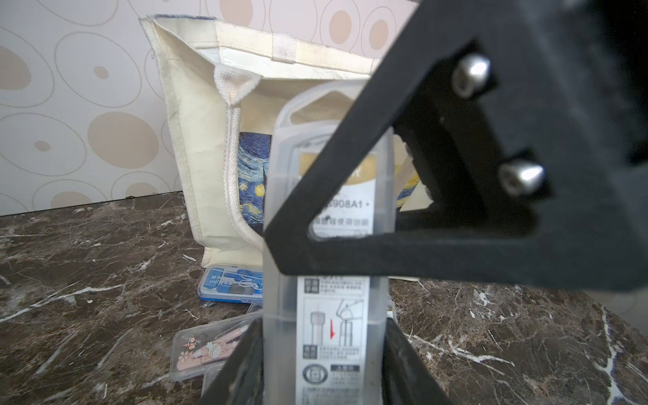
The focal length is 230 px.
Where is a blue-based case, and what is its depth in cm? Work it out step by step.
Location: (228, 283)
Edges: (229, 301), (232, 266)
Apparent span = sqrt((232 - 229)**2 + (301 - 266)**2) = 35 px
Actual span ~ 4.8 cm
Distance from the camera = focal length * actual span / apparent span = 230 * 4.8 / 35 = 31.5 cm
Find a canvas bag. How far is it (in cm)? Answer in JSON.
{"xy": [233, 71], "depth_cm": 17.5}
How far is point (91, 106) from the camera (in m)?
0.390
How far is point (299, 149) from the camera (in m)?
0.072
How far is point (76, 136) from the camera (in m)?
0.400
